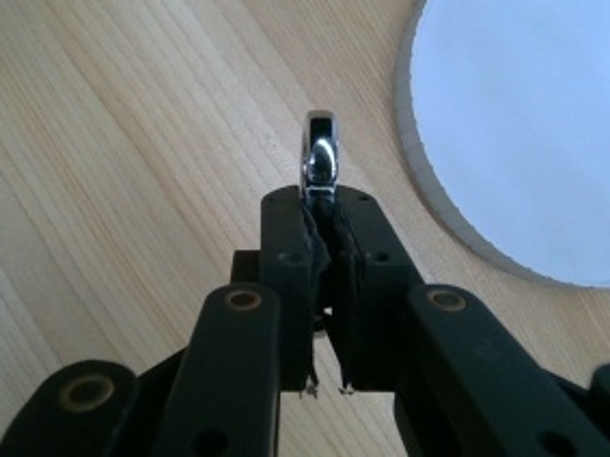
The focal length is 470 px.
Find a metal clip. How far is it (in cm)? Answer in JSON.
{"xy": [322, 132], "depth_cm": 9.8}
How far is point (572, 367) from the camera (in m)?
0.206
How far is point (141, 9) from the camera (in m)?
0.198
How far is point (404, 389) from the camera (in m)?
0.076
